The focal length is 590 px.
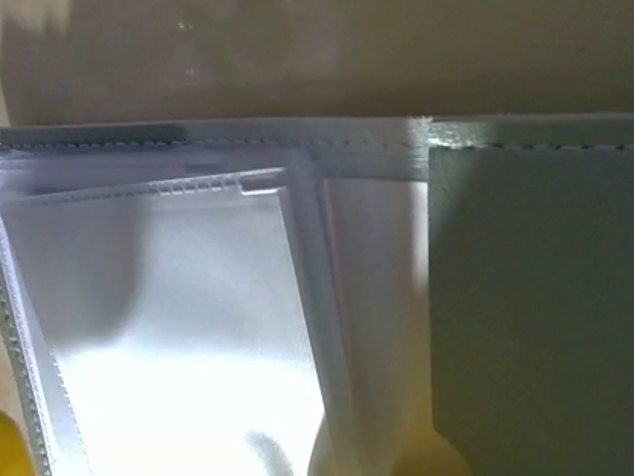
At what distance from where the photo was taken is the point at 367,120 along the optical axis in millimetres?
78

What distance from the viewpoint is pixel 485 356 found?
0.074 m

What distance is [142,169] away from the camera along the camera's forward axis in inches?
3.64

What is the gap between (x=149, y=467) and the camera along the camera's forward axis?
113mm

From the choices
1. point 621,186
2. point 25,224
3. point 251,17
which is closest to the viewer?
point 621,186

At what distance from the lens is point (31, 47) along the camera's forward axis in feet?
0.374

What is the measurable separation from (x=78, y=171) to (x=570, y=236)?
76 mm

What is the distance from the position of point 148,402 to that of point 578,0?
0.301 ft

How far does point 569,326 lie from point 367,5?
0.153ft

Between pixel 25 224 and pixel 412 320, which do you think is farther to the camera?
pixel 25 224

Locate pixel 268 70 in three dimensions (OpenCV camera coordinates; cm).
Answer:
(-0.7, -2.4, 8.7)

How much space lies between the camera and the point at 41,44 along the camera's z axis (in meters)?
0.112

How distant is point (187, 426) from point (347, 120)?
61mm

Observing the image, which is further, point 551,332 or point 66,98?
point 66,98

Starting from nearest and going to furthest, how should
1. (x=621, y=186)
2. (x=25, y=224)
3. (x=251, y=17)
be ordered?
1. (x=621, y=186)
2. (x=251, y=17)
3. (x=25, y=224)

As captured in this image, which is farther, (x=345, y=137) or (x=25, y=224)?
(x=25, y=224)

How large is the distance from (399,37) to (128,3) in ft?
0.158

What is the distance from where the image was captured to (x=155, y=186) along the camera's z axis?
91 mm

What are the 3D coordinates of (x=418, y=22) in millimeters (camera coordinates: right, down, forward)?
(12, -26, 73)

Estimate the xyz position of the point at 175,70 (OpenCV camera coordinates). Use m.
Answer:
(-0.022, -0.026, 0.096)

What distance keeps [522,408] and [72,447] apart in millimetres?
97

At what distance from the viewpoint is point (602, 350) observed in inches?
2.59

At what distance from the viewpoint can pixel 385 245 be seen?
0.077 m
